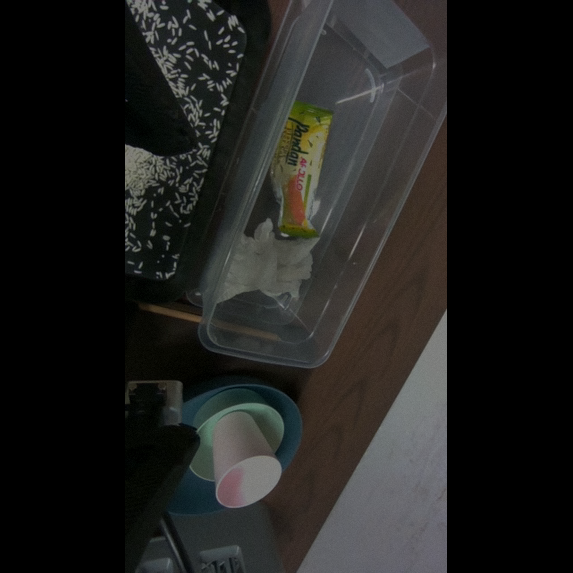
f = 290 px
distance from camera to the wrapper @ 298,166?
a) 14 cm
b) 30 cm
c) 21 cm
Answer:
b)
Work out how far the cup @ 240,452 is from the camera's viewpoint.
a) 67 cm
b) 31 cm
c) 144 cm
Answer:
b)
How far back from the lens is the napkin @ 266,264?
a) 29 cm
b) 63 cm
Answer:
a)
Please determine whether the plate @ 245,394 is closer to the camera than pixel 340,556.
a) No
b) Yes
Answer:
b)
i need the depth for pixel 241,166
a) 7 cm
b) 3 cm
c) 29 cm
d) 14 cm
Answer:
c)
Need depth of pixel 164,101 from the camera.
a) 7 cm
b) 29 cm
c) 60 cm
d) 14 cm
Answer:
a)
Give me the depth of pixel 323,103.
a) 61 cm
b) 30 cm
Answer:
b)
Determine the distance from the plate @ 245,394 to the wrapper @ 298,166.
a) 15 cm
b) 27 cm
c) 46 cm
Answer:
b)
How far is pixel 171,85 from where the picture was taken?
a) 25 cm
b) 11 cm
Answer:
a)
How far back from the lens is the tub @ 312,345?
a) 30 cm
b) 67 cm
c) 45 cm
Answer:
a)
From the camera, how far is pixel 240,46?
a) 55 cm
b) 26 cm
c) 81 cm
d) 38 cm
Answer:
b)
